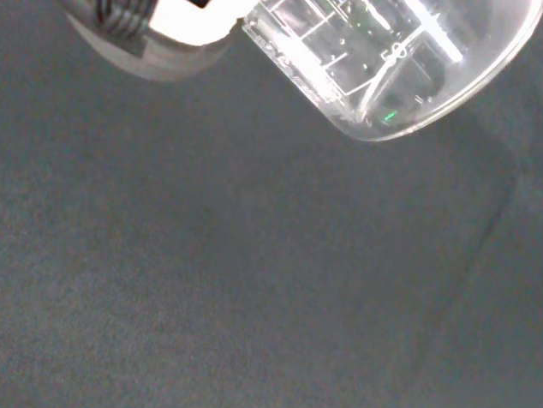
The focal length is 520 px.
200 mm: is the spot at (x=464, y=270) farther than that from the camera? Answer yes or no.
yes

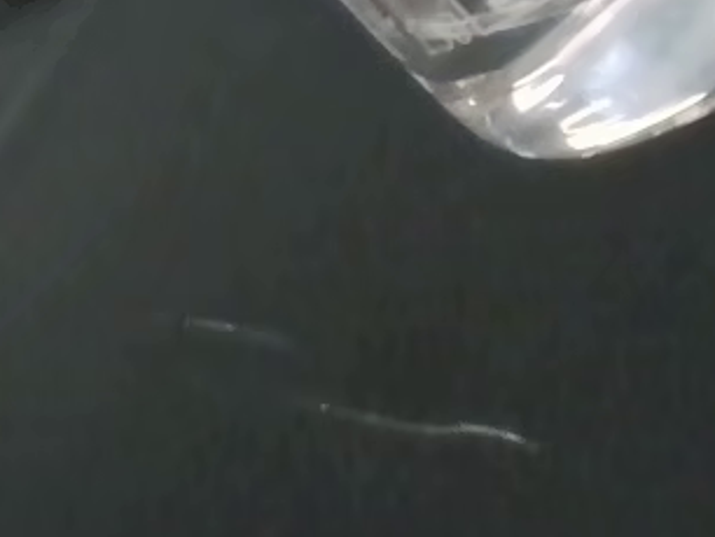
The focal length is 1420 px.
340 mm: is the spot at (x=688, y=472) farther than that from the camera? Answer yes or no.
no

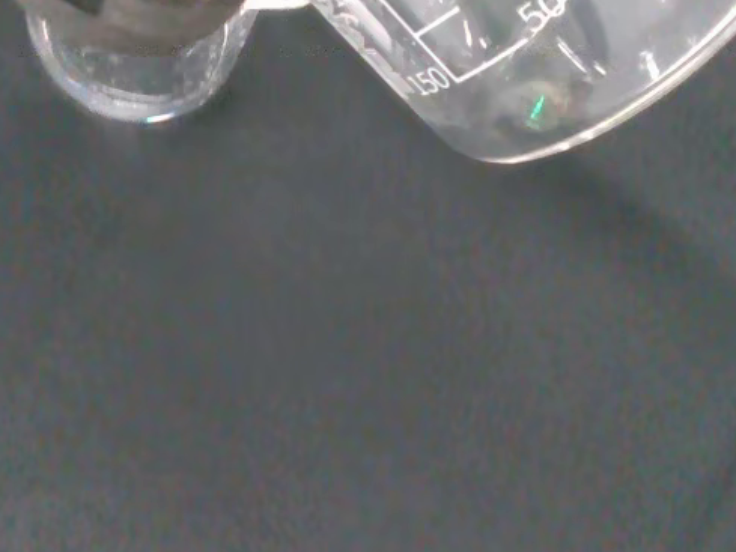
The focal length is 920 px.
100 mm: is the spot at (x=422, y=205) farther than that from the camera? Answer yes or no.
yes

